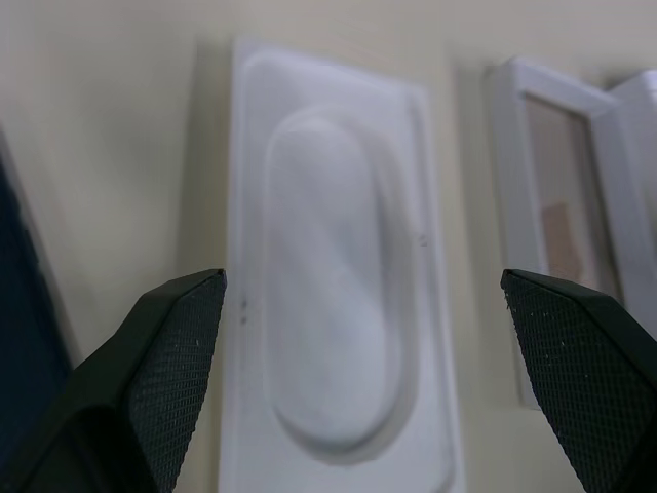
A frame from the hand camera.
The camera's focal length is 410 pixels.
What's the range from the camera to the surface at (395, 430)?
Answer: 14.5 centimeters
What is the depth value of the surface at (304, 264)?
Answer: 14.3 centimeters
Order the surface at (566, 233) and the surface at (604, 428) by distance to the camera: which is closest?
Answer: The surface at (604, 428)
